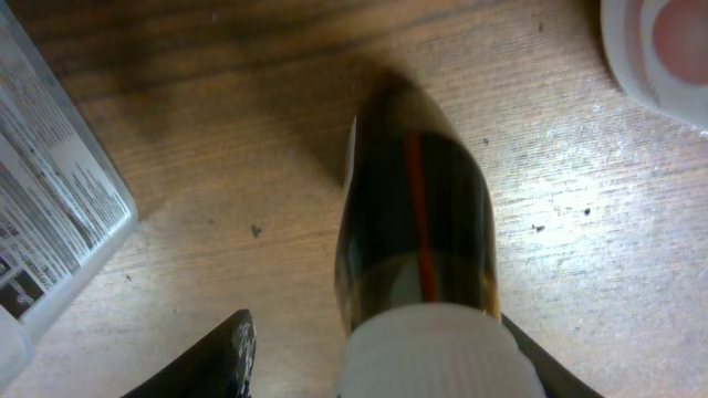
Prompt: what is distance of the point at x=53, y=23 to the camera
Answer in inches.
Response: Somewhere near 4.6 in.

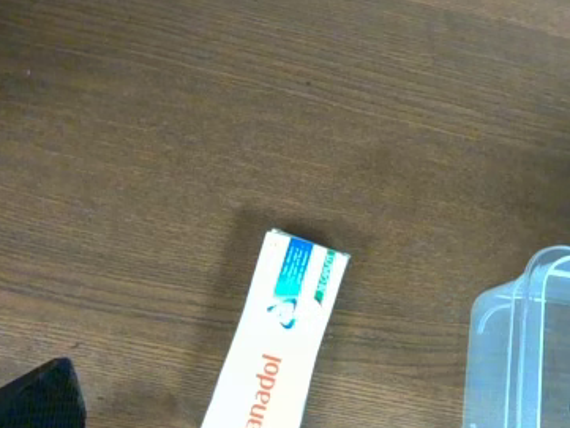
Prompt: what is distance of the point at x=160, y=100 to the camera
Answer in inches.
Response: Somewhere near 14.0 in.

